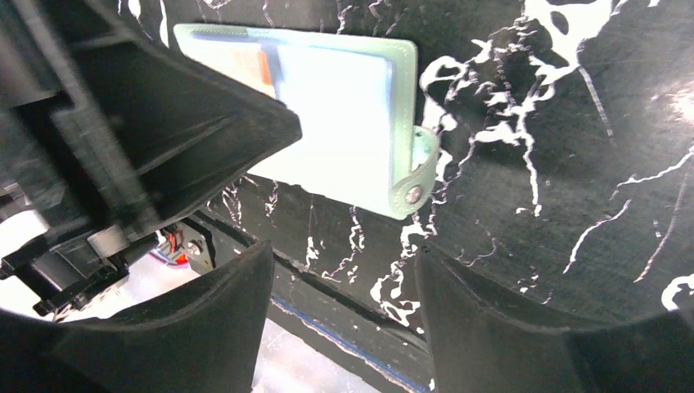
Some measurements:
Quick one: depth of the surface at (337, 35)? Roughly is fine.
Approx. 0.17 meters.

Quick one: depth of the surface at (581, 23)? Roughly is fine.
Approx. 0.12 meters.

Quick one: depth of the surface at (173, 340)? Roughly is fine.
Approx. 0.06 meters.

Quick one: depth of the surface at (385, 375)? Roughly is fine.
Approx. 0.36 meters.

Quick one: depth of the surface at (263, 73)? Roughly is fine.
Approx. 0.20 meters.

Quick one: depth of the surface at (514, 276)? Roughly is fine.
Approx. 0.21 meters.

